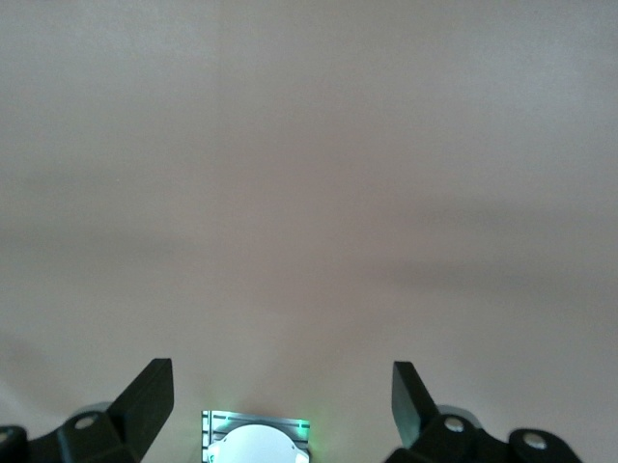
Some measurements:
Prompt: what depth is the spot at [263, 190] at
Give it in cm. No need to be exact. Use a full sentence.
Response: Seen from the camera, the spot at [263, 190] lies at a depth of 53 centimetres.

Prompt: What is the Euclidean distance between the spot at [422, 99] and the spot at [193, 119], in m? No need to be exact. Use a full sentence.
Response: The Euclidean distance from the spot at [422, 99] to the spot at [193, 119] measures 0.31 metres.

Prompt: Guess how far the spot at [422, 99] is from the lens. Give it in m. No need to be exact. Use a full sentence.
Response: The spot at [422, 99] sits 0.49 metres from the camera.

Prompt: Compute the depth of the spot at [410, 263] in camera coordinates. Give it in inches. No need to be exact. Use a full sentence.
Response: The spot at [410, 263] sits 22 inches from the camera.

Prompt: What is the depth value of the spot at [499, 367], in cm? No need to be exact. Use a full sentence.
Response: Seen from the camera, the spot at [499, 367] lies at a depth of 62 centimetres.

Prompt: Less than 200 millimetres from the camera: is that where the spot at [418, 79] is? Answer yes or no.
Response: No

